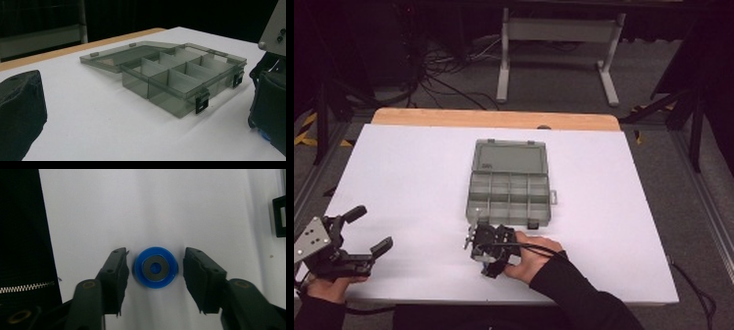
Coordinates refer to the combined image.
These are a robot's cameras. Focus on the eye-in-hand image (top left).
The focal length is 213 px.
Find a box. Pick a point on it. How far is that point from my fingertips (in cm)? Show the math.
Where the fingertips would meet: at (142, 77), depth ~ 10.8 cm
Box: at (180, 80), depth ~ 33.0 cm
Forward = object depth - fingertip depth = 33.0 - 10.8 = 22.2 cm
Right of the fingertips ~ 6.9 cm
Down from the fingertips ~ -0.5 cm
Total distance = sqrt(forward**2 + right**2 + down**2) = sqrt(22.2**2 + 6.9**2 + (-0.5)**2) = 23.3 cm
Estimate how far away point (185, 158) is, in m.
0.23
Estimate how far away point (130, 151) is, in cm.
23.8
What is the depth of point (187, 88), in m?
0.33
